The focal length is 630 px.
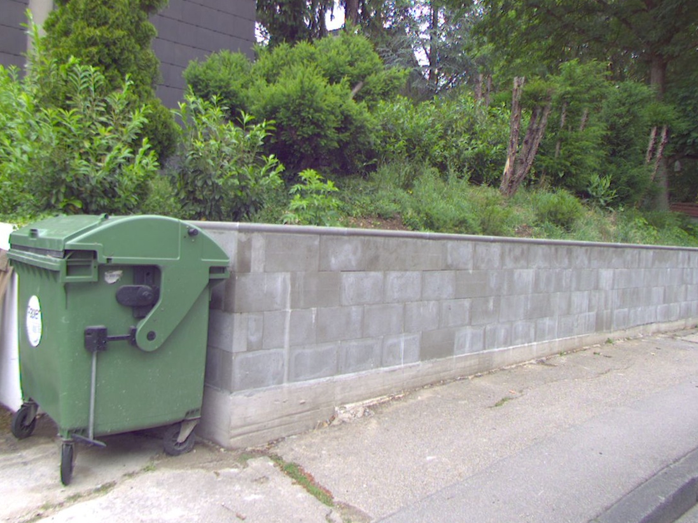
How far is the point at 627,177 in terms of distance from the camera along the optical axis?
14345 mm

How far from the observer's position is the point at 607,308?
8158 millimetres

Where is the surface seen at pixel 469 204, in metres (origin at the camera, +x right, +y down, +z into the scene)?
(1.72, -0.80, 9.40)

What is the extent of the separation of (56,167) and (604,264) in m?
6.33

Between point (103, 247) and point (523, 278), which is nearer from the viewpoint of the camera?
point (103, 247)

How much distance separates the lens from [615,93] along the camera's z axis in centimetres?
1489

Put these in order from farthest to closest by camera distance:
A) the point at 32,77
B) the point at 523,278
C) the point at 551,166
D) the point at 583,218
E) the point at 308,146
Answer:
the point at 551,166
the point at 583,218
the point at 308,146
the point at 523,278
the point at 32,77

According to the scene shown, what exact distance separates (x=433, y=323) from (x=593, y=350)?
2.85 metres

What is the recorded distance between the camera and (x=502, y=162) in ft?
41.5

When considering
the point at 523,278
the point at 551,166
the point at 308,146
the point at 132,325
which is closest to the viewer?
the point at 132,325

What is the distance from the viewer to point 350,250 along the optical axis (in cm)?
475

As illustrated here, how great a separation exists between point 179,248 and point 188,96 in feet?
8.13

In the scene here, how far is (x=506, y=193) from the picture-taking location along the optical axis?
998 cm

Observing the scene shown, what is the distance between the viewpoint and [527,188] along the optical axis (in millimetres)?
12617

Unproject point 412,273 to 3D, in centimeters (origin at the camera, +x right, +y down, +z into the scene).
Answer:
(51, 9, 530)

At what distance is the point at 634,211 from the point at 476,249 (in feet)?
30.6

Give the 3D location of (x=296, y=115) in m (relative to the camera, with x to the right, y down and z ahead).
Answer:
(-0.58, -1.54, 6.88)

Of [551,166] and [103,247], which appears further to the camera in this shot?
[551,166]

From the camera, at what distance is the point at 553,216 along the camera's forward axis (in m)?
10.5

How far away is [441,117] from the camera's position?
11906 millimetres

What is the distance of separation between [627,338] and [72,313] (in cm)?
724

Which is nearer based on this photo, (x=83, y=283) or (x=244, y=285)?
(x=83, y=283)

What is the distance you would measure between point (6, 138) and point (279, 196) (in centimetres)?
322
